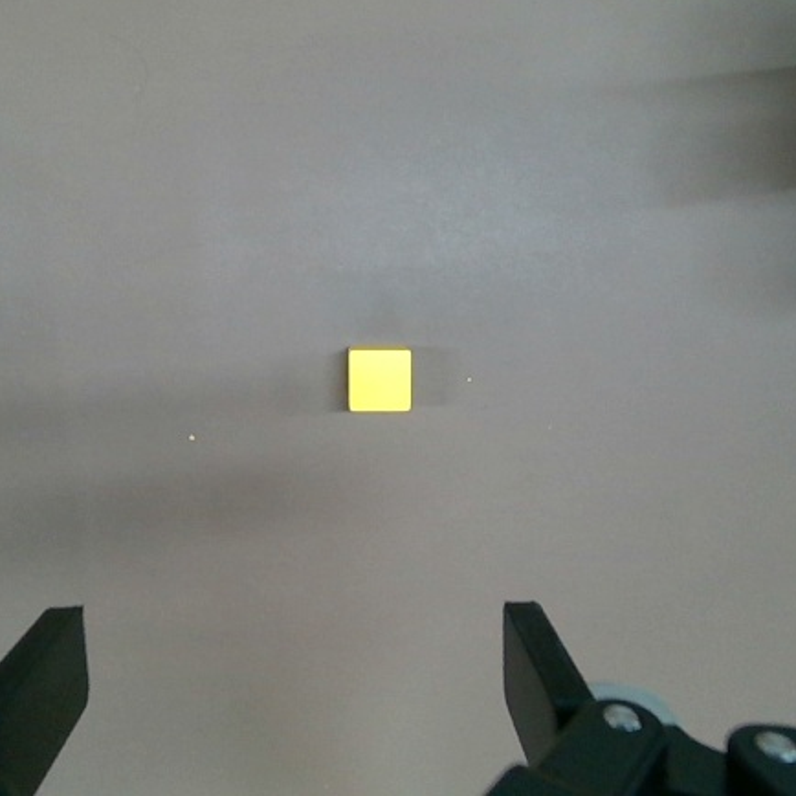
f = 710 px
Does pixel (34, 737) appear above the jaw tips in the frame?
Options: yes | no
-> no
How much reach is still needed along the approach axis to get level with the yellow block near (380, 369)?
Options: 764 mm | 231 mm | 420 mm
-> 420 mm
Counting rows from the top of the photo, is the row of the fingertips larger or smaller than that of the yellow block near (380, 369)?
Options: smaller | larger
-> larger
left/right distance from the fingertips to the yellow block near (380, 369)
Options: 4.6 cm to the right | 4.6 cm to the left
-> 4.6 cm to the right
